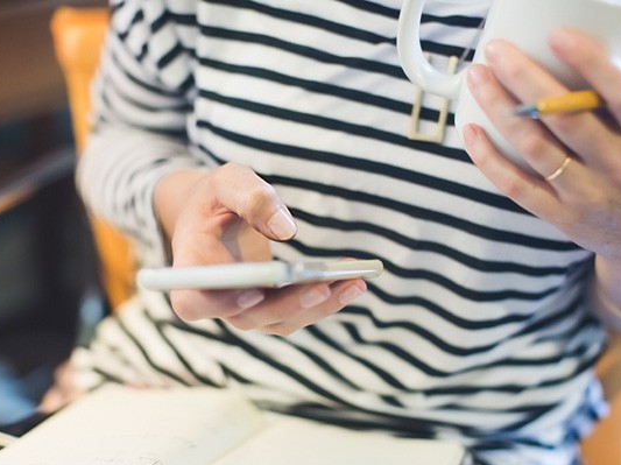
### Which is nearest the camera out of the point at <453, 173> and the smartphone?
The smartphone.

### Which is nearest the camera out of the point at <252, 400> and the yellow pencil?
The yellow pencil.

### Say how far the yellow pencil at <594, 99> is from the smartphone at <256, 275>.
Just about 20.6 centimetres.

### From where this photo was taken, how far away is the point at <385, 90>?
It's roughly 95.4 centimetres from the lens.

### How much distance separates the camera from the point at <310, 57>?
Maybe 97.7 centimetres.

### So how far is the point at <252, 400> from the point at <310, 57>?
approx 28.0 centimetres

